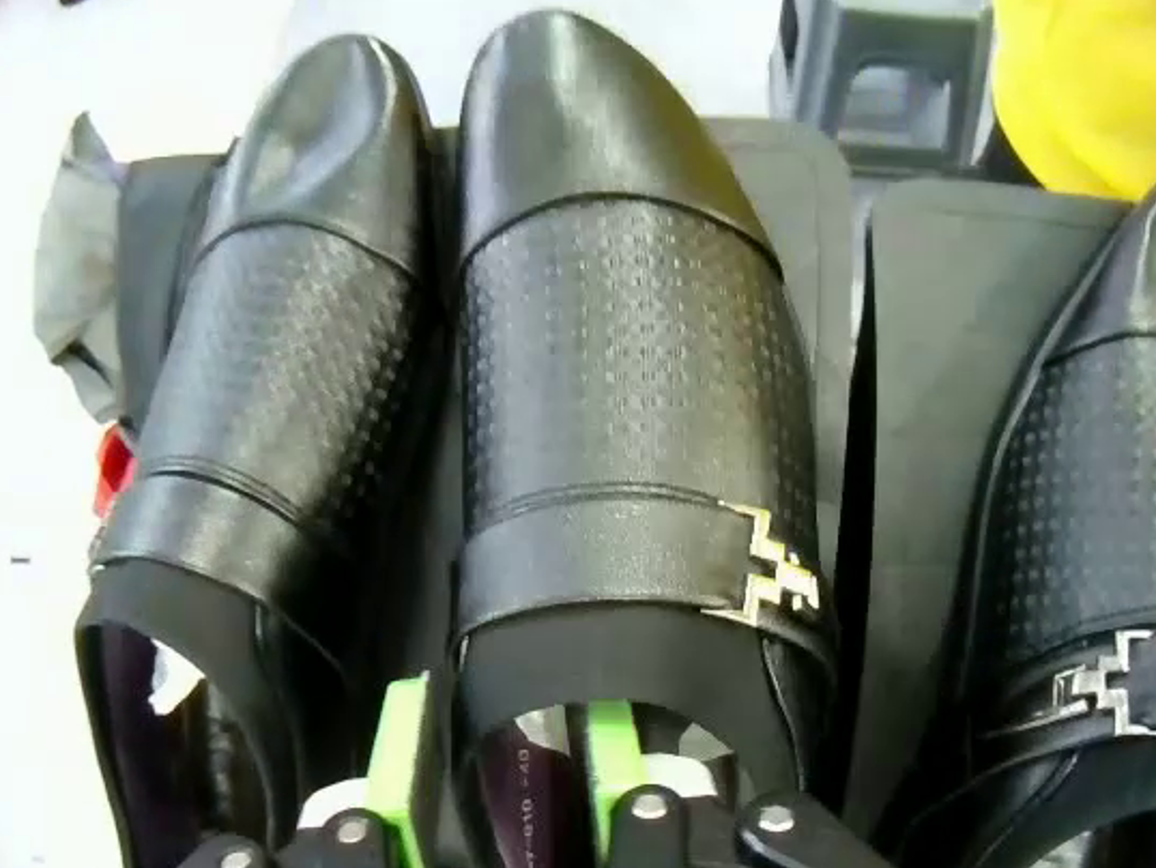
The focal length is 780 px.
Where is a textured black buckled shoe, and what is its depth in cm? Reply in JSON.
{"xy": [639, 557], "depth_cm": 13.6}
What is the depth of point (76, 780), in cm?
150.3
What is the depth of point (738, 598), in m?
0.14
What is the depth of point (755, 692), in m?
0.13
